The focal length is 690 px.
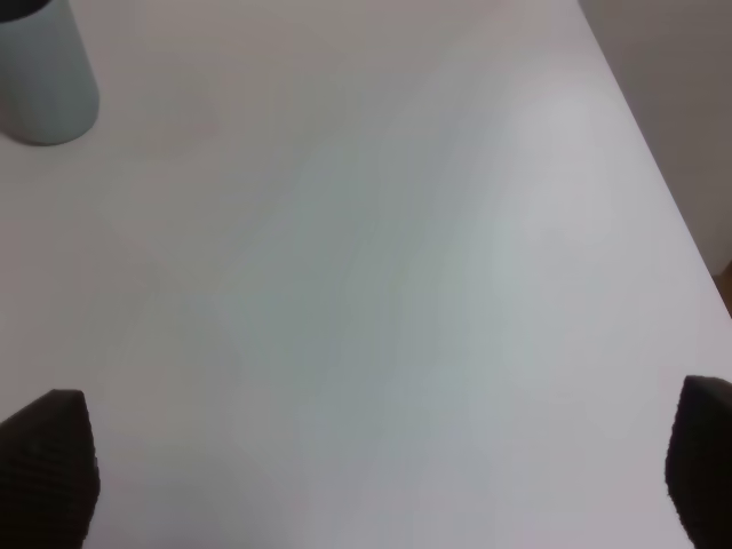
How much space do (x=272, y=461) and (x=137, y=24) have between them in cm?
33.0

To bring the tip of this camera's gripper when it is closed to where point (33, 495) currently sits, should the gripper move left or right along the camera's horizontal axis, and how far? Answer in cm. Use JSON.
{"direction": "left", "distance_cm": 5.0}

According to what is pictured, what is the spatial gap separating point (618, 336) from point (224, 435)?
7.80 inches

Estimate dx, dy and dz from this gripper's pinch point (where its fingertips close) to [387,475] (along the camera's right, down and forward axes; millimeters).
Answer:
(6, 56, 180)

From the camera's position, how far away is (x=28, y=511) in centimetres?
9.8

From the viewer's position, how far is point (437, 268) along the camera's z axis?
1.218 feet

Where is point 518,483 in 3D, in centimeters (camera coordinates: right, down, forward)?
(6.5, 9.0, 30.3)

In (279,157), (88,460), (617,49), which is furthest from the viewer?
(617,49)

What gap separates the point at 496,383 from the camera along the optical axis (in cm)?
33.1

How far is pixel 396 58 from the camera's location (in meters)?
0.481

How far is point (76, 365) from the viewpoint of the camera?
0.318 m

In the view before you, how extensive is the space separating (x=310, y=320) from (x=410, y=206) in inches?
3.83

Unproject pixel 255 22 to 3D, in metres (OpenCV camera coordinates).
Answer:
(-0.079, -0.178, 0.493)

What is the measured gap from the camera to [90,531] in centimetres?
27.9

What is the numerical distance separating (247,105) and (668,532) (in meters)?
0.327

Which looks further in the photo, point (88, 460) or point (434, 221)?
point (434, 221)

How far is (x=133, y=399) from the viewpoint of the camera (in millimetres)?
311

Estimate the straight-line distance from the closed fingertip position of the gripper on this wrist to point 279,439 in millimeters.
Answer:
194

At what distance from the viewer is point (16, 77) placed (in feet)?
1.174

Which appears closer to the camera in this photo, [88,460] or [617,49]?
[88,460]

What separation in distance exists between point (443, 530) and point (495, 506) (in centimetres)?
2.6

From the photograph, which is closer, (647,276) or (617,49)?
(647,276)

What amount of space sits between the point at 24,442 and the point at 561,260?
12.74 inches

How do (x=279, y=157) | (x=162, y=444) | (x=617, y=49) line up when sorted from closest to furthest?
(x=162, y=444) → (x=279, y=157) → (x=617, y=49)

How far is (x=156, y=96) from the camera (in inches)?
17.12

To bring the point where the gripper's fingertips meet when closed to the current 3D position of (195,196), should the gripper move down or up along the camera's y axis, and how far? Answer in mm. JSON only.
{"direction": "up", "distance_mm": 74}

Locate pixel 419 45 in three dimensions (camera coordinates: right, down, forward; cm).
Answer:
(3.6, -16.3, 49.4)
